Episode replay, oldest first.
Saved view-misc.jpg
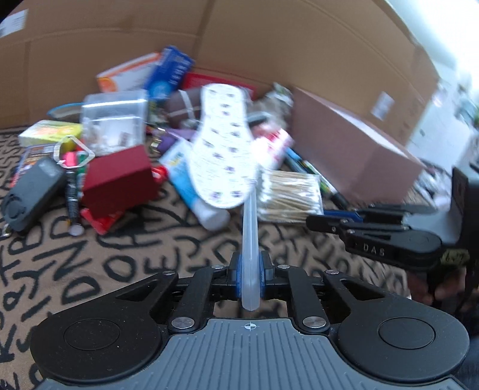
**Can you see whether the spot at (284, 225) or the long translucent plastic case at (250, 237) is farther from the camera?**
spot at (284, 225)

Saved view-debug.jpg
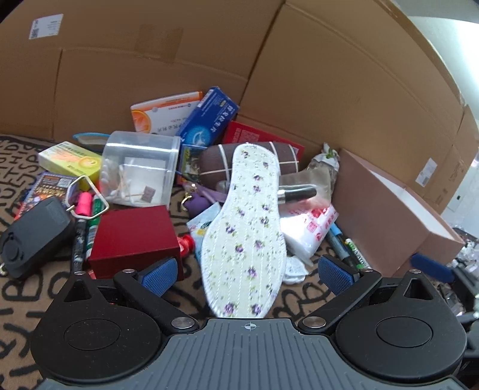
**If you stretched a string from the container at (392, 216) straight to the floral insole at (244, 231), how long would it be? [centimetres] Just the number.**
23.5

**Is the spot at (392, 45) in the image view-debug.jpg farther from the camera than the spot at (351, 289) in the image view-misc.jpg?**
Yep.

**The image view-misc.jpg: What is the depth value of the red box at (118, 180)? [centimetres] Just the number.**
16.5

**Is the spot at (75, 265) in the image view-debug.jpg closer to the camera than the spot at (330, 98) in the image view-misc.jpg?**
Yep.

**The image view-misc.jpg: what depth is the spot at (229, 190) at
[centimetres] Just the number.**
20.7

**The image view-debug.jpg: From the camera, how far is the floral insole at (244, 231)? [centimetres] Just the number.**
20.4

